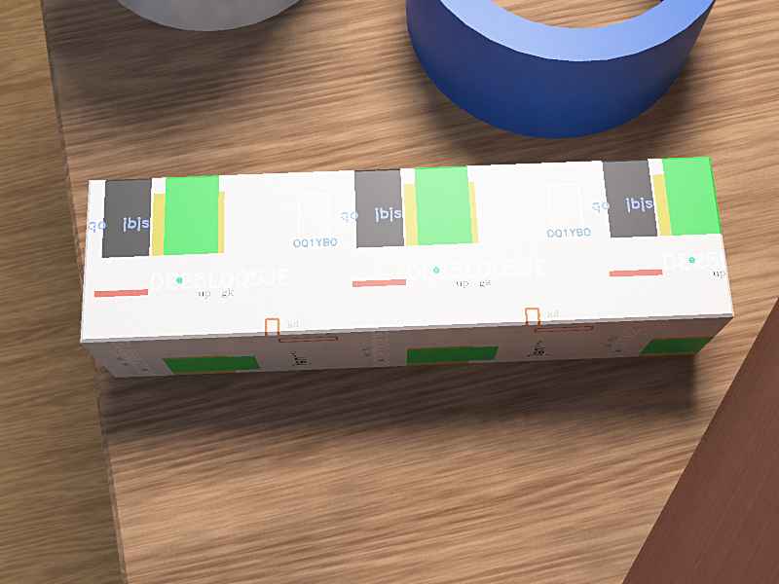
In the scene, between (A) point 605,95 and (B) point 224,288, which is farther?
(A) point 605,95

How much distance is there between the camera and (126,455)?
0.315m

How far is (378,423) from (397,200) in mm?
67

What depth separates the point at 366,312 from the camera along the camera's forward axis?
28.8 centimetres

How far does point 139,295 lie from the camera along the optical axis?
29.0 centimetres

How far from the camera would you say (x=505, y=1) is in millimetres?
364

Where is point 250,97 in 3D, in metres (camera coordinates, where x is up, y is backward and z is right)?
(0.064, -0.353, -0.045)

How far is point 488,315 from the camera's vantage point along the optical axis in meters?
0.287

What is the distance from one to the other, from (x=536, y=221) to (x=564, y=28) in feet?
0.187

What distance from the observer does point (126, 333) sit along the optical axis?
0.286 metres

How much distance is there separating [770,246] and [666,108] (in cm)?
5.6

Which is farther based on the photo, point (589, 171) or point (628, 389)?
point (628, 389)

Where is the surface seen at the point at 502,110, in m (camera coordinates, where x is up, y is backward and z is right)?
(0.057, -0.337, 0.036)

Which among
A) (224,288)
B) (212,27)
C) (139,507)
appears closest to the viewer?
(224,288)

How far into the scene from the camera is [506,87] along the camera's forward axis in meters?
0.323

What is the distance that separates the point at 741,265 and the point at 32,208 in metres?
0.970

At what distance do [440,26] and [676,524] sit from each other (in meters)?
0.157

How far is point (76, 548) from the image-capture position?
1049mm

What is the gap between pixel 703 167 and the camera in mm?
301

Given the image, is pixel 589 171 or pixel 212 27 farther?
pixel 212 27

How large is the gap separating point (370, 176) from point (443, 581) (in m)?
0.116

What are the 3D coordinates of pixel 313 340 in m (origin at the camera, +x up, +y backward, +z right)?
(-0.013, -0.293, -0.021)

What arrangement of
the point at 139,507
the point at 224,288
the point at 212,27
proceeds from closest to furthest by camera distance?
the point at 224,288, the point at 139,507, the point at 212,27
